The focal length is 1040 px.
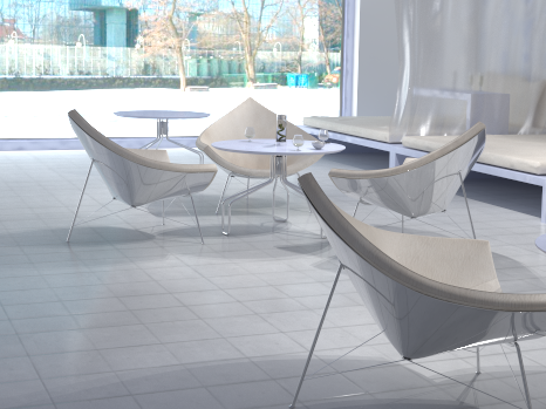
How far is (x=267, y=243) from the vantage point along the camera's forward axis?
6.07m

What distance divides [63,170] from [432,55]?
337 centimetres

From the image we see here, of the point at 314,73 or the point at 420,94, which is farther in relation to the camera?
the point at 314,73

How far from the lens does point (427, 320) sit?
3.00 metres

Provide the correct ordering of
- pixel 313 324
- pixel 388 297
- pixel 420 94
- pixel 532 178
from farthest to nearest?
pixel 420 94
pixel 532 178
pixel 313 324
pixel 388 297

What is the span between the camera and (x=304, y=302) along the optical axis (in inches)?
185

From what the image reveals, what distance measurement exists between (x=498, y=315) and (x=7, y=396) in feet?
5.26

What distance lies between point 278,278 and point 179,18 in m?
8.10

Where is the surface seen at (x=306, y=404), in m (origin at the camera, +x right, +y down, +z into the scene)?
(0.11, 0.64, 3.39)

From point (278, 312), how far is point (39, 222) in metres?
2.58

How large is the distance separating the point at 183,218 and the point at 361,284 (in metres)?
3.78

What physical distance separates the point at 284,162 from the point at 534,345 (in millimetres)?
2574

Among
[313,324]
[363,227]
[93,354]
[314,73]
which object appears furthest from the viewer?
[314,73]

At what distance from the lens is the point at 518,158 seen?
7221 mm

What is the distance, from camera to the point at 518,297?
2.92 metres

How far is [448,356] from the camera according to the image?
393 centimetres

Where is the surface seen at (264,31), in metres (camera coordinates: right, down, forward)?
(-0.11, -2.21, 13.16)

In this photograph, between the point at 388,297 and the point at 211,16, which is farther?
the point at 211,16

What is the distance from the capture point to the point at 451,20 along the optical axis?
29.4ft

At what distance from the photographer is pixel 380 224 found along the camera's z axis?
677 cm

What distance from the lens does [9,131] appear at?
1221cm

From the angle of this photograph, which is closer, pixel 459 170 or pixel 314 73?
pixel 459 170

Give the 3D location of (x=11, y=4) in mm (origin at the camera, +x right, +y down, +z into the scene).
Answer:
(-3022, -2316, 11988)
